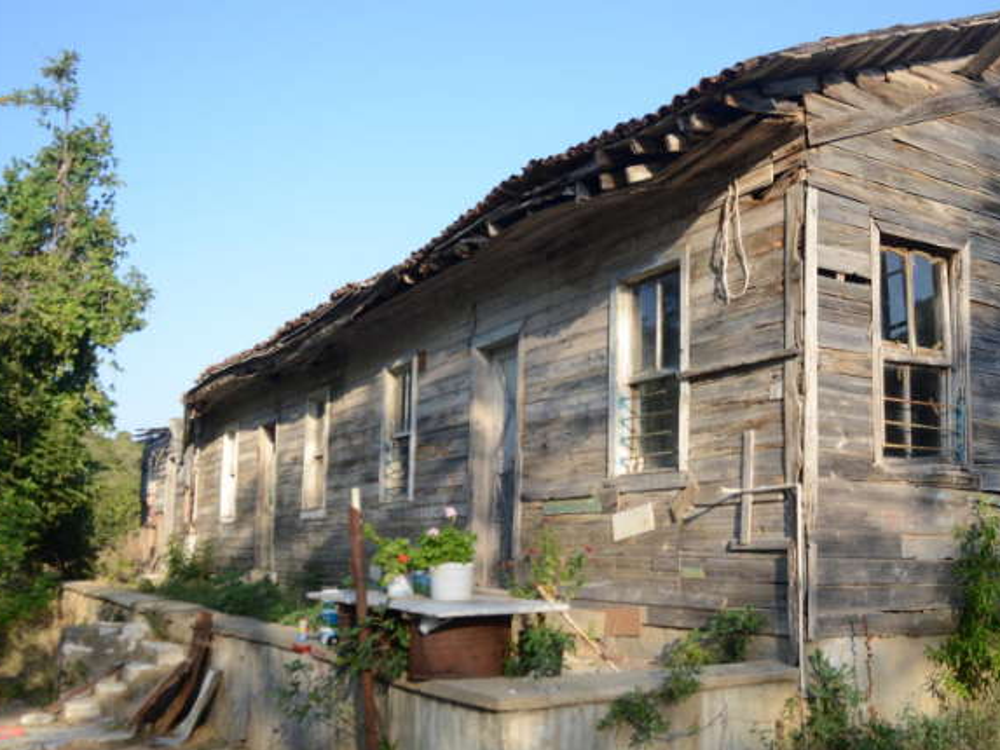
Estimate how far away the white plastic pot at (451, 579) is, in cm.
568.8
